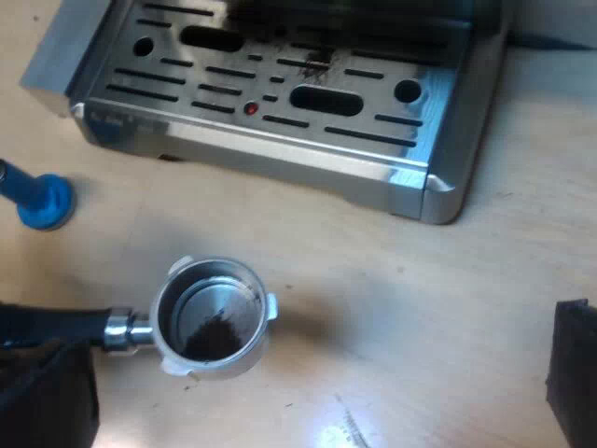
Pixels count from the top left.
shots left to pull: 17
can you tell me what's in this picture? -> a portafilter with some dark coffee grounds in it sits on a light wooden surface, with a blue tamper to the left and the base of an espresso machine behind it.
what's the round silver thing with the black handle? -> an espresso portafilter
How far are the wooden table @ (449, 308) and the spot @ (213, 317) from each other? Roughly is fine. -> 7 in.
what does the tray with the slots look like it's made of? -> shiny metal, probably stainless steel
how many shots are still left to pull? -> there are 17 shots left to pull.
